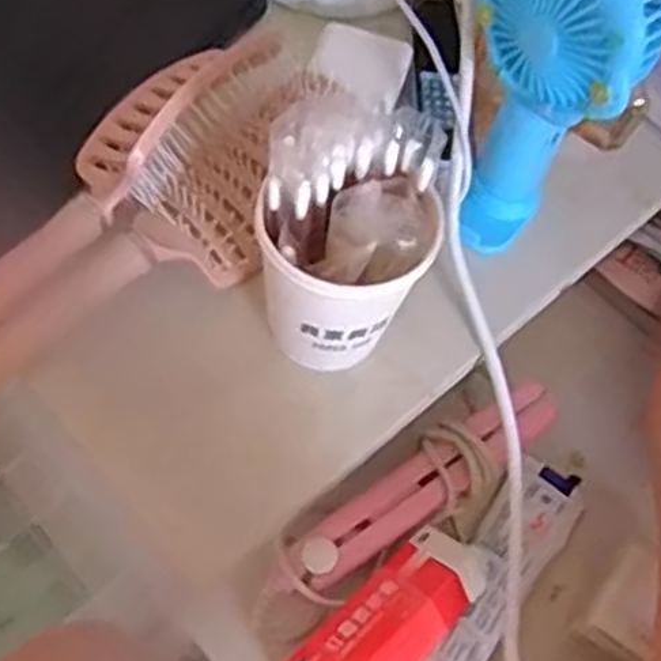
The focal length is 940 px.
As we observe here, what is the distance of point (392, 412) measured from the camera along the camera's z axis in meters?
0.427

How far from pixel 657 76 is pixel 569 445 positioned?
0.678 ft

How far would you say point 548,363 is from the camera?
0.536 metres

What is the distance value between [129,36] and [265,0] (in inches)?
3.42

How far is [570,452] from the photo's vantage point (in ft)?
1.793

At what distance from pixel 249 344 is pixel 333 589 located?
0.128 metres

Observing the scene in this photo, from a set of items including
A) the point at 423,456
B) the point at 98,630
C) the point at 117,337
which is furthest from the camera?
the point at 98,630

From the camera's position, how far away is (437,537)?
18.59 inches

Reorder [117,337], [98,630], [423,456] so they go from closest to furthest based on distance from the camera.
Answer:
[117,337] → [423,456] → [98,630]

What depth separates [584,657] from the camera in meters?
0.484

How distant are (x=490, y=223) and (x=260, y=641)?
233mm

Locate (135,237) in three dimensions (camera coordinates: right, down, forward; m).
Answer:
(-0.089, -0.043, 0.423)

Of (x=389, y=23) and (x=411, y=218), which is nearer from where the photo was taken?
(x=411, y=218)

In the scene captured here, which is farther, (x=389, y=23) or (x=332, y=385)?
(x=389, y=23)

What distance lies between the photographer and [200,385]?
0.425 m

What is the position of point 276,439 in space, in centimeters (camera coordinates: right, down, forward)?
(-2.4, 4.9, 42.0)

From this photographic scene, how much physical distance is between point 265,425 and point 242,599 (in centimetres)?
10.0

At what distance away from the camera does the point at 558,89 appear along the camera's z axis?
40.1 cm

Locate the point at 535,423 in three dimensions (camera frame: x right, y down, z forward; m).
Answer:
(0.104, 0.048, 0.495)

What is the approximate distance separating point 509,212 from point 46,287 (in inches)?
8.96

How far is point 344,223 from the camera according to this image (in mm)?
380

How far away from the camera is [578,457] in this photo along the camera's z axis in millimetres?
542

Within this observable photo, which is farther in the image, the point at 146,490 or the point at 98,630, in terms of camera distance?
the point at 98,630
